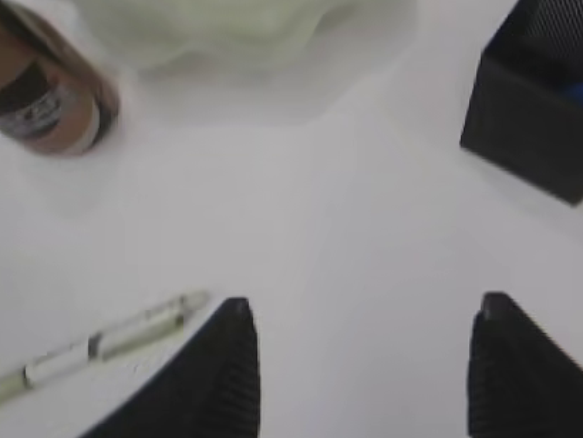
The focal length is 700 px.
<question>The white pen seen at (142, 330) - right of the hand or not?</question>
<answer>No.</answer>
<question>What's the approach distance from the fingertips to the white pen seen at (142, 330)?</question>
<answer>0.198 metres.</answer>
